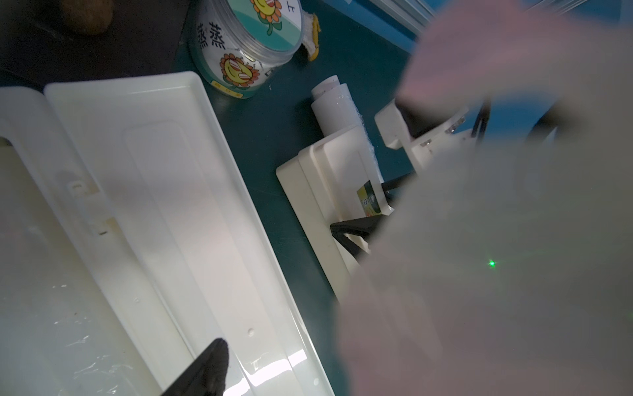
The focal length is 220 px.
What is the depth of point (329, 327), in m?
0.31
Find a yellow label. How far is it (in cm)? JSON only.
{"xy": [216, 84], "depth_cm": 22.6}
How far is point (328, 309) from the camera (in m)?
0.31
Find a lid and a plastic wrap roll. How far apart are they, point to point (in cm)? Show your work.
Lid: pixel (124, 151), depth: about 13.0 cm
Plastic wrap roll: pixel (335, 109), depth: about 27.9 cm
Offset across the image: about 16.5 cm
Depth offset = 27.9 - 13.0 = 14.9 cm
Straight-line distance = sqrt(offset across the image^2 + depth offset^2) = sqrt(16.5^2 + 14.9^2) = 22.2 cm
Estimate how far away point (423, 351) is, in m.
0.16
